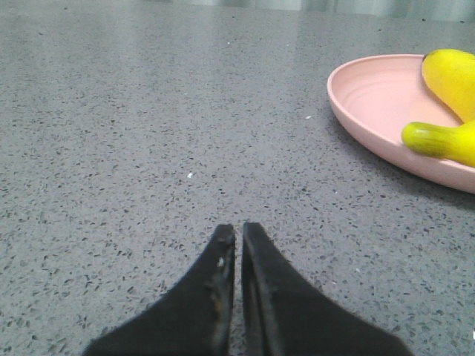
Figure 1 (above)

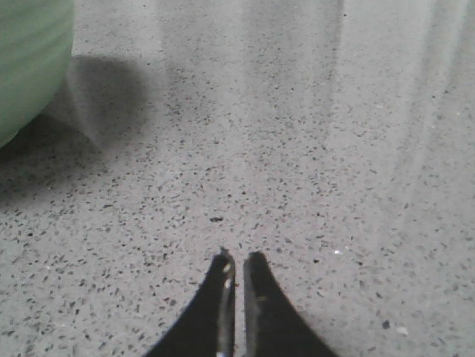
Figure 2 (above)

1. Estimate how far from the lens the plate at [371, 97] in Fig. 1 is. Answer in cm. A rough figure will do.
Roughly 31 cm from the viewpoint.
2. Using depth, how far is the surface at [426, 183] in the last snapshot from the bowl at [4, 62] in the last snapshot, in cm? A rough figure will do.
It's about 21 cm.
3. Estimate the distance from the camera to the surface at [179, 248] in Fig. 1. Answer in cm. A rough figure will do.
Estimated at 17 cm.
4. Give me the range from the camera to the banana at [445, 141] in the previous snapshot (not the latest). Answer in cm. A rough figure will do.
Looks like 19 cm.
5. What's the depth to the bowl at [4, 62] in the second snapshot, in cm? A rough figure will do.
About 18 cm from the camera.
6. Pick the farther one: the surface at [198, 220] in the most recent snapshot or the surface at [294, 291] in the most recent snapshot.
The surface at [198, 220] in the most recent snapshot lies farther out.
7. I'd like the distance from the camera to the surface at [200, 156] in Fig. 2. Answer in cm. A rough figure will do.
I'd say 23 cm.
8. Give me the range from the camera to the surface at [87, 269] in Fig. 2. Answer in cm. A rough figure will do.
Around 17 cm.
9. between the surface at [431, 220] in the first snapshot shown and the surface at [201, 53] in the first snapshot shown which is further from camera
Farther: the surface at [201, 53] in the first snapshot shown
